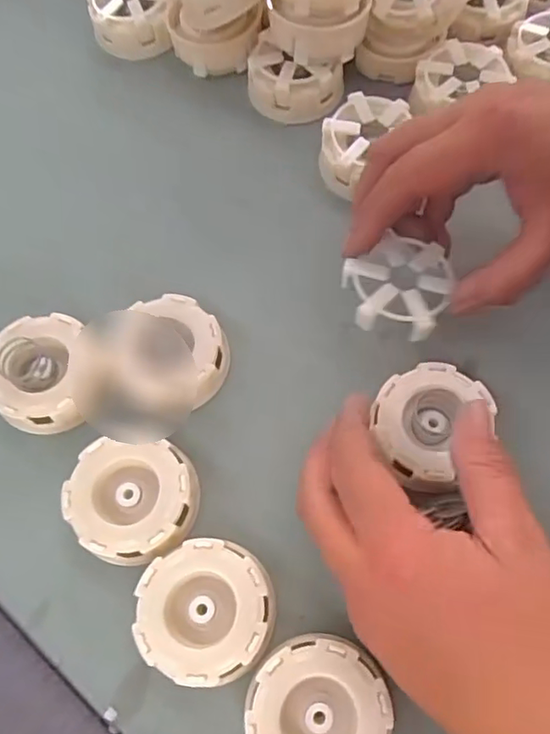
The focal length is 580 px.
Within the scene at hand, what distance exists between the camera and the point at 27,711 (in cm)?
25.3

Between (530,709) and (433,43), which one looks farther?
(433,43)

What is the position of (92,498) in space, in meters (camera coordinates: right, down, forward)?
(-0.087, 0.064, 0.278)

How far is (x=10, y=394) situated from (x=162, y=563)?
0.388ft

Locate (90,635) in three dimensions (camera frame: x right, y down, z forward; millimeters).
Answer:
(-87, 128, 271)

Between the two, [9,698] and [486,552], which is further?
[9,698]

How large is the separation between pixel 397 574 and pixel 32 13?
46.5cm

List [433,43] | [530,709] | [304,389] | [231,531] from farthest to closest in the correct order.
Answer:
[433,43] → [304,389] → [231,531] → [530,709]

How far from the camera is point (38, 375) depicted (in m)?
0.310

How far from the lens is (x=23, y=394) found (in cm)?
30.0

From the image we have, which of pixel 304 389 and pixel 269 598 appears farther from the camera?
pixel 304 389

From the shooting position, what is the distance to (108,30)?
40.4cm

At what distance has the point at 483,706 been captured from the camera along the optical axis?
197 mm

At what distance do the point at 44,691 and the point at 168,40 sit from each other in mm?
395

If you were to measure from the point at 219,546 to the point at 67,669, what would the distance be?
0.090m

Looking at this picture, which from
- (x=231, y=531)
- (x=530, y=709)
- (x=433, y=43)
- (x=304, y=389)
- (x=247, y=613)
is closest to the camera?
(x=530, y=709)

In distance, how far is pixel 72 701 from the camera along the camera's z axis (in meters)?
0.258

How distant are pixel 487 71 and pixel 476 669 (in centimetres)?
33.8

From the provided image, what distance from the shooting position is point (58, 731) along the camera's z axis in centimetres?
25.1

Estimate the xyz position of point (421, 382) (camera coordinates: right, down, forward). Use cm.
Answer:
(7.5, 0.9, 29.1)

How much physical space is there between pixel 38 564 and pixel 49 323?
0.124 m

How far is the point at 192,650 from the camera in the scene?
247 millimetres

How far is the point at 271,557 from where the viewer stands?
28.0 cm
